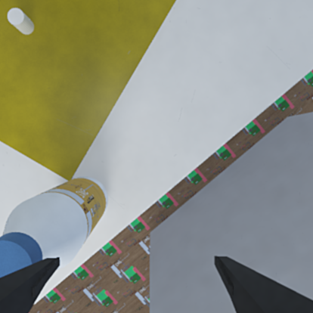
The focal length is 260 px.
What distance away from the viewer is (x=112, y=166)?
0.977ft

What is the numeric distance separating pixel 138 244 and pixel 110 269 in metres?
0.19

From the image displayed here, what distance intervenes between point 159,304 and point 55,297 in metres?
0.84

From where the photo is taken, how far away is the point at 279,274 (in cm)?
45.6

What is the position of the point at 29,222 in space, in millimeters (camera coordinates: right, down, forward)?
(-79, 41, 158)

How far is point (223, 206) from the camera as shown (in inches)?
34.68

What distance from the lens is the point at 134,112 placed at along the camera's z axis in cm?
29.5

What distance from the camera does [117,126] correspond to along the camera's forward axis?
296mm

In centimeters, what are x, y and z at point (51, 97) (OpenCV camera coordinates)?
(-11.8, -6.6, 29.0)

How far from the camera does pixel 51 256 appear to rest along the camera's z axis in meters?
0.16

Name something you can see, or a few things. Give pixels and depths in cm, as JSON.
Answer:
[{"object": "cap", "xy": [20, 21], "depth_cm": 26.3}, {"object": "bottle", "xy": [44, 228], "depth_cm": 15.9}]

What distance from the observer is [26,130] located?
291 millimetres

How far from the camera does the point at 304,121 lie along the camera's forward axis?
1.01 m
